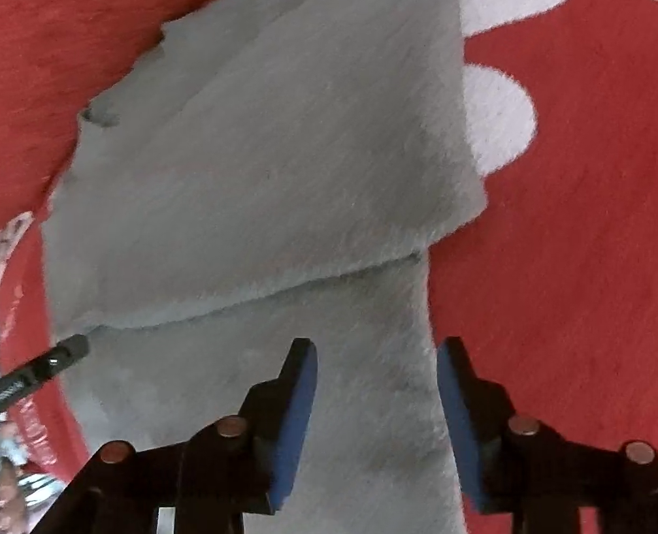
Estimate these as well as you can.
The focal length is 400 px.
Input: How far away does the spot at pixel 545,356 sit from the point where this was shot? A rough figure will do. Reply in plain English.
Output: It's about 14 cm away.
Input: Judging from the image, how far is the spot at pixel 445,311 from the spot at pixel 545,356? A rough figure will do. Reply in plain English.
Output: It's about 5 cm.
Input: Which of the two, the spot at pixel 176,31 or the spot at pixel 272,78, is further from the camera? Reply in plain English.
Output: The spot at pixel 176,31 is deeper.
Input: Does the gap between the lens and the spot at pixel 329,109 exceed 10 cm? (yes/no)
Output: yes
